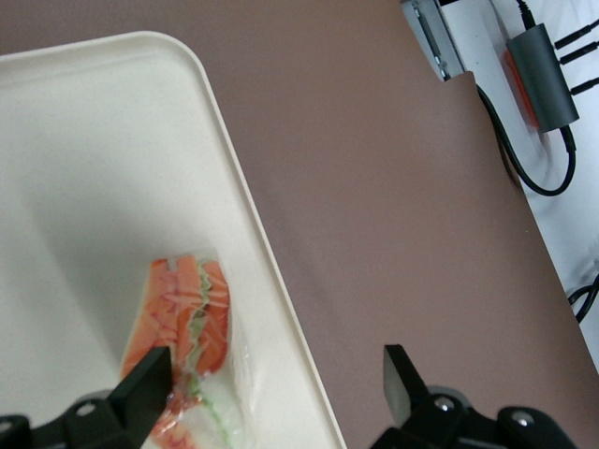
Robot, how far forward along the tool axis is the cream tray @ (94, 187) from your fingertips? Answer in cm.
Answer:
~8.3 cm
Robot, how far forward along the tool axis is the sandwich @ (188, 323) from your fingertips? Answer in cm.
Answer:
~2.8 cm
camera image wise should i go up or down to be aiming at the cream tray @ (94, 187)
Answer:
up
